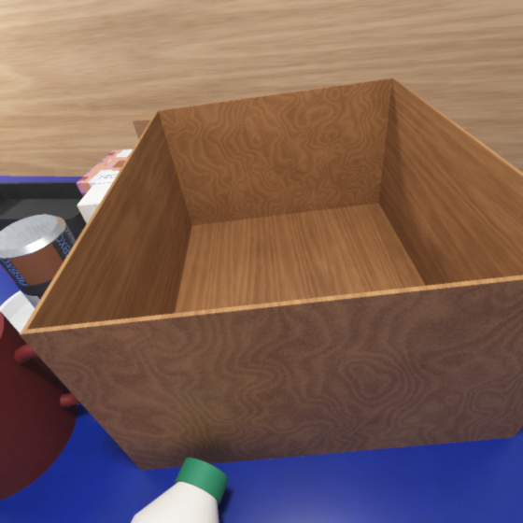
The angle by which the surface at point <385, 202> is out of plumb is 1 degree.
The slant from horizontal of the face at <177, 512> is 32 degrees.
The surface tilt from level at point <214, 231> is 0 degrees.
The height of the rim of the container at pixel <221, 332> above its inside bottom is 153 mm.
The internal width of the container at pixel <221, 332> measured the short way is 255 mm.
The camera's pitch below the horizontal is 40 degrees.
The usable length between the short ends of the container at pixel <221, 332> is 303 mm.
